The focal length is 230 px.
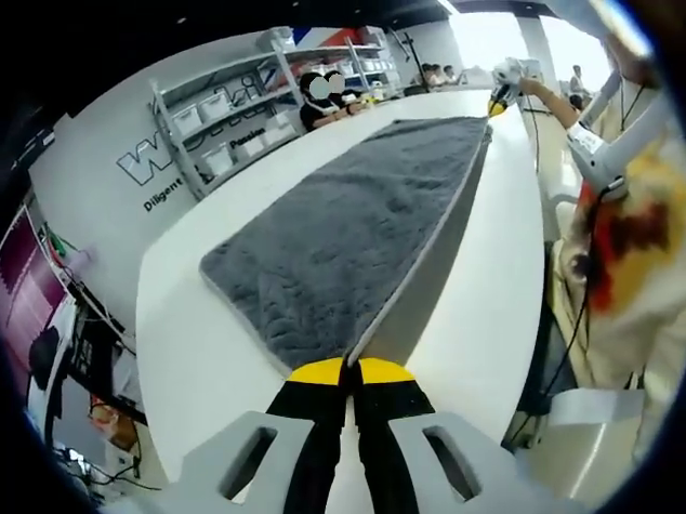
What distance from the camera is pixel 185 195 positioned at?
2.063 meters

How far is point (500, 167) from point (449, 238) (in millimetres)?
188

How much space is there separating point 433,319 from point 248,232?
287mm

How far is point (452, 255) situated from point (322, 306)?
110 millimetres

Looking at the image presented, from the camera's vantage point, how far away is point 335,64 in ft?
8.222

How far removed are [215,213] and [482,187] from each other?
2.096 feet

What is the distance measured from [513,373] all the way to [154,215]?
2792 millimetres

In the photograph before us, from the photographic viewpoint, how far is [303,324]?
0.539 feet

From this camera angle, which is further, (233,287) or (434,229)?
(233,287)

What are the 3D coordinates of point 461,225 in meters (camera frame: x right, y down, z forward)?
(0.109, -0.029, 0.191)

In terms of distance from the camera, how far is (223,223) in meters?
0.472

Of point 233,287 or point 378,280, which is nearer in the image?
point 378,280

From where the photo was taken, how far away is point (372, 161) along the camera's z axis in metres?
0.399

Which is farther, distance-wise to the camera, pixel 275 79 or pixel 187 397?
pixel 275 79

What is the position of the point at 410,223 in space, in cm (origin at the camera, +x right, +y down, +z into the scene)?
(6.5, -3.2, 21.2)

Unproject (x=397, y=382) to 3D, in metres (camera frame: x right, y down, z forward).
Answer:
(0.023, 0.053, 0.084)

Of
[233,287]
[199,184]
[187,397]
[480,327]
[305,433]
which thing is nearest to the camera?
[305,433]

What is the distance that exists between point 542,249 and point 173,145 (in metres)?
2.821

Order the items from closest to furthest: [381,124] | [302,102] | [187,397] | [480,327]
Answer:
1. [480,327]
2. [187,397]
3. [381,124]
4. [302,102]

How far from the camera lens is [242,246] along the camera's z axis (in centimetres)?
29.6

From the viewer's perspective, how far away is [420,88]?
70.79 inches

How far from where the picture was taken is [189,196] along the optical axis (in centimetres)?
210.8

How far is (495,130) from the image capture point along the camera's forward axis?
38.1 centimetres
